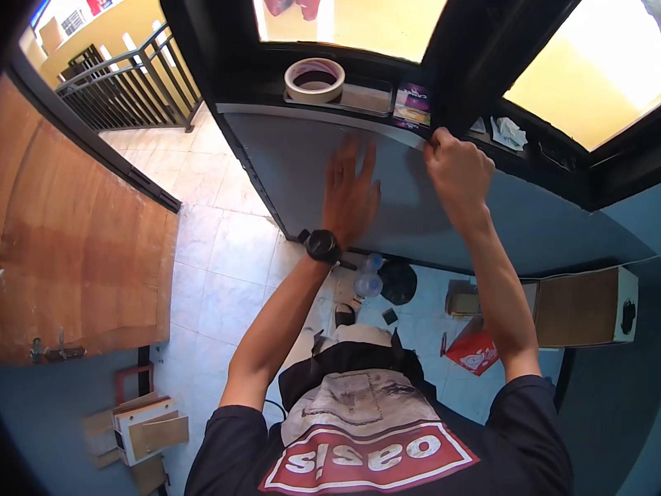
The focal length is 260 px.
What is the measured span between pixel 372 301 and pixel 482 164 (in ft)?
3.925

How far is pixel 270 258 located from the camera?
4.837ft

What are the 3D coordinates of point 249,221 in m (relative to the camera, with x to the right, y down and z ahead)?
(-0.503, -0.159, 1.518)

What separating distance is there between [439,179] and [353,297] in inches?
45.68

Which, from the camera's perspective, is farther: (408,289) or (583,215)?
(408,289)

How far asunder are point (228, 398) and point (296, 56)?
0.550 m

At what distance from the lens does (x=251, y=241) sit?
1.489m

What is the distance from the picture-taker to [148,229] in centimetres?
114.4

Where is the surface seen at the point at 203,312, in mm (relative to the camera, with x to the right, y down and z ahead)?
(-776, 385, 1374)

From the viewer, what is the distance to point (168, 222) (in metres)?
1.349

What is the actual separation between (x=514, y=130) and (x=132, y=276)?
5.185ft

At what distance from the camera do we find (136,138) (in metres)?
1.627

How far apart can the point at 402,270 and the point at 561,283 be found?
2.948ft

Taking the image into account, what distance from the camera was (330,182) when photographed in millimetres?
411

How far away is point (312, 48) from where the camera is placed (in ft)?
1.041

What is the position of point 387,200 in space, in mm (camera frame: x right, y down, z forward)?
(154, -129, 676)

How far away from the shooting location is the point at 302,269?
1.263ft

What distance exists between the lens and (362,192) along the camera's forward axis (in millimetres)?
398

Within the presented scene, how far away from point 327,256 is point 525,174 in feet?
1.364
